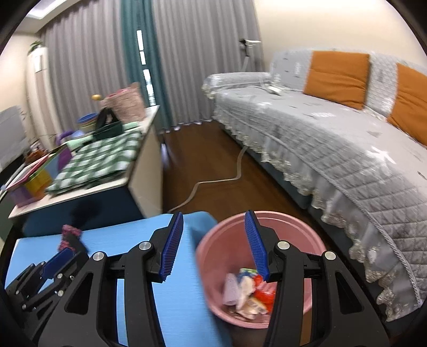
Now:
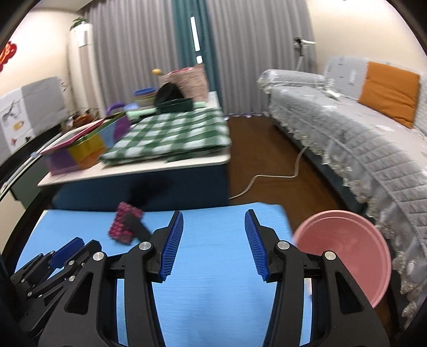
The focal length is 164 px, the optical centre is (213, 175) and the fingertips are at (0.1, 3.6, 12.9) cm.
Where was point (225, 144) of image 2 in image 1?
[122, 169]
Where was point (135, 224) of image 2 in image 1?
[75, 243]
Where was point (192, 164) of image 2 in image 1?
[101, 188]
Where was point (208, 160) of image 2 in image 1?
[112, 184]
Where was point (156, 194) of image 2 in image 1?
[86, 216]
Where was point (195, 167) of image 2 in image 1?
[103, 191]
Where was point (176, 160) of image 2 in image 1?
[91, 186]
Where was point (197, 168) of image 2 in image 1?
[106, 192]
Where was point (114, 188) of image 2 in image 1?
[58, 214]
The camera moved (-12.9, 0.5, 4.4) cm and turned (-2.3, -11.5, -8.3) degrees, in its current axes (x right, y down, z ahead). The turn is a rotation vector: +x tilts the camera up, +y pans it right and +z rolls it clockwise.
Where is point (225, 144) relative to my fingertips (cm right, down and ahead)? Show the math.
Same point in image 1: (122, 169)
Lens distortion: too large to triangulate
Depth by eye ≈ 26.1 cm
Right of the camera = (x - centre x) × depth / focal length = (225 - 213) × 26.1 / 164 = 1.9 cm
Down from the camera = (y - centre y) × depth / focal length = (144 - 175) × 26.1 / 164 = -4.9 cm
From the fingertips = (right, down, depth) - fingertips = (1.9, -4.9, 26.1) - (0.1, 3.6, 12.9) = (1.8, -8.5, 13.2) cm
Between the fingers? no
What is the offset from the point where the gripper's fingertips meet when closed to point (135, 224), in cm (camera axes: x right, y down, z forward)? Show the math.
Same point in image 1: (75, 243)
Lens distortion: too large to triangulate
Depth by eye ≈ 24.4 cm
Right of the camera ≈ -13.0 cm
Down from the camera ≈ 8.3 cm
From the fingertips = (right, down, depth) - fingertips = (-13.0, 8.3, 24.4) - (0.1, 3.6, 12.9) = (-13.1, 4.7, 11.5) cm
Between the fingers? no
